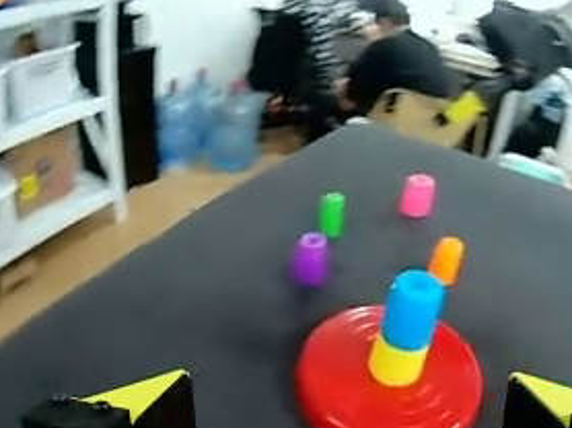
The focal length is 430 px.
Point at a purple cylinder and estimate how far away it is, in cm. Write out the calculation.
Pixel: (311, 262)
Opposite edges: (310, 233), (310, 284)
Apparent span = 284 - 233 = 51 px
Physical span ≈ 5.8 cm
Distance from the camera = focal length × physical span / apparent span = 430 × 5.8 / 51 = 48.9 cm
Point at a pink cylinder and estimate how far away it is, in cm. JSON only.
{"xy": [420, 190], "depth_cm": 64.8}
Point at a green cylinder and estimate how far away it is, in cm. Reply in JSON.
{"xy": [334, 202], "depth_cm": 56.4}
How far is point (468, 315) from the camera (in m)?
0.487
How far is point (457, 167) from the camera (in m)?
0.876
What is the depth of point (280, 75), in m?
2.226
